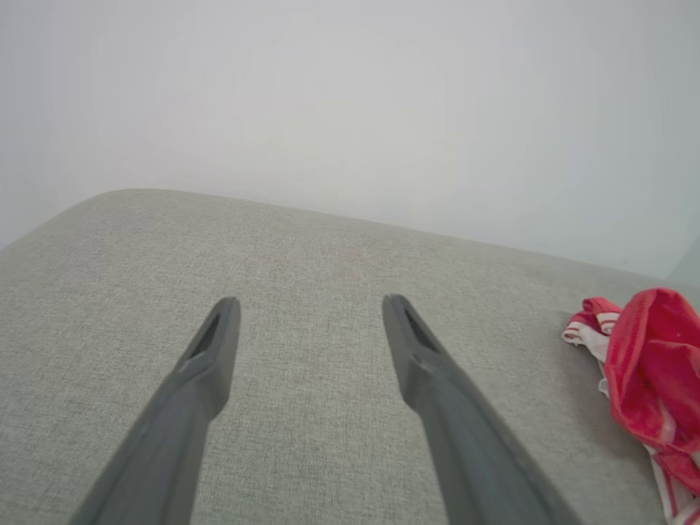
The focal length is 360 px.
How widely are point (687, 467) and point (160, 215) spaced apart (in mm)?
484

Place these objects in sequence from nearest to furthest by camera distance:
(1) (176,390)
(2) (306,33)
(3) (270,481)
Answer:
(1) (176,390)
(3) (270,481)
(2) (306,33)

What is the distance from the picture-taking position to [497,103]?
0.583 meters

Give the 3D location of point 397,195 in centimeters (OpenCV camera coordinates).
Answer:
(8.2, -12.0, 64.6)

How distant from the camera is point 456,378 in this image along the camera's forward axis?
7.3cm

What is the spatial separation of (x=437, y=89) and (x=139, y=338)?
538 mm

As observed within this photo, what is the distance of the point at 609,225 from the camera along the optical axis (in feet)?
2.330

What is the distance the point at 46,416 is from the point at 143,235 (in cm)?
21.1

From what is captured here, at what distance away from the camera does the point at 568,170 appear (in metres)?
0.650

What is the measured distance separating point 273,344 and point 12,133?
65.5 centimetres

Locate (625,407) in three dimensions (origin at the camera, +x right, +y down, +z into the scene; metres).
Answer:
(0.174, 0.092, 0.242)

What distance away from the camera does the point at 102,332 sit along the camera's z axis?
0.236 m

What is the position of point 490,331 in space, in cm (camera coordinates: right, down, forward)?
(11.5, 5.6, 30.9)

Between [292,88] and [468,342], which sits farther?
[292,88]

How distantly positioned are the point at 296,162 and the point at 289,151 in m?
0.023

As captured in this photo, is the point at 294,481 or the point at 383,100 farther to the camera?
the point at 383,100

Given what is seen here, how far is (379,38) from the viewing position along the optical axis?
520 mm

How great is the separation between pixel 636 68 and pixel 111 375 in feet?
2.575

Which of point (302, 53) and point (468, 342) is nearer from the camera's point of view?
point (468, 342)

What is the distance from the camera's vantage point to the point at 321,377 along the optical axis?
240mm

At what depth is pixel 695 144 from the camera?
2.102 ft

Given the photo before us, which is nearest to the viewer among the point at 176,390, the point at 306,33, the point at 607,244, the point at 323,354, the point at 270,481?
the point at 176,390

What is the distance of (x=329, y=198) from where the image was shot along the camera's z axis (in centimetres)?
64.0
